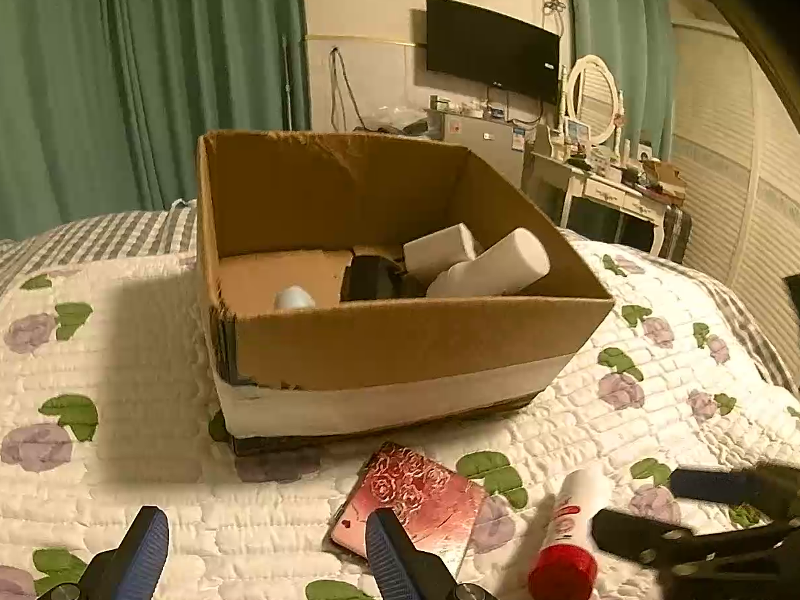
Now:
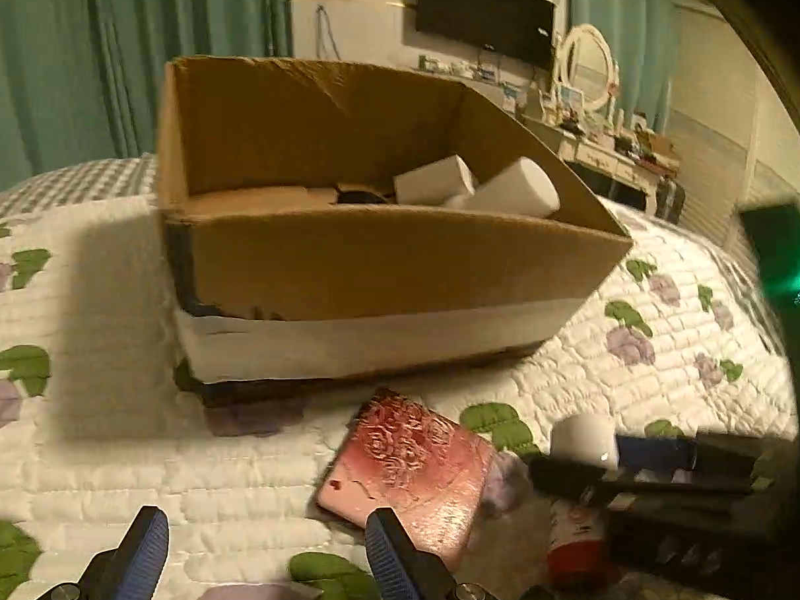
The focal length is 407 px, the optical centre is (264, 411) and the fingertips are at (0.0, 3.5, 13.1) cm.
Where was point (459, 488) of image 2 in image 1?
[453, 526]
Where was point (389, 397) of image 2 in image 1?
[394, 449]
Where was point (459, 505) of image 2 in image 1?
[452, 541]
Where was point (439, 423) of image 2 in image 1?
[437, 471]
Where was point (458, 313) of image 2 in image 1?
[455, 378]
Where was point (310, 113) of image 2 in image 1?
[328, 184]
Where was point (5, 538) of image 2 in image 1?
[61, 563]
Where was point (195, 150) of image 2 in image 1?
[223, 217]
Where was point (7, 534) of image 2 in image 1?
[63, 560]
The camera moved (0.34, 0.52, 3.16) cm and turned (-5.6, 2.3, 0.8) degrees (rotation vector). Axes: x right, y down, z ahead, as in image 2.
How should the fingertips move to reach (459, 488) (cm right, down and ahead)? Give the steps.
Match in image 1: (453, 526)
Lens distortion: too large to triangulate
Depth by eye ≈ 16.0 cm
Right of the camera ≈ 8.5 cm
Down from the camera ≈ 3.3 cm
From the fingertips = (right, down, depth) - fingertips = (8.5, 3.3, 16.0) - (0.0, 3.5, 13.1) = (8.5, -0.2, 2.9) cm
Between the fingers? no
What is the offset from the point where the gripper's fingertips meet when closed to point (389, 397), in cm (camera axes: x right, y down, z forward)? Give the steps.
Match in image 1: (394, 449)
Lens distortion: too large to triangulate
Depth by eye ≈ 18.5 cm
Right of the camera ≈ 5.9 cm
Down from the camera ≈ -0.6 cm
From the fingertips = (right, down, depth) - fingertips = (5.9, -0.6, 18.5) - (0.0, 3.5, 13.1) = (5.9, -4.1, 5.4) cm
Between the fingers? no
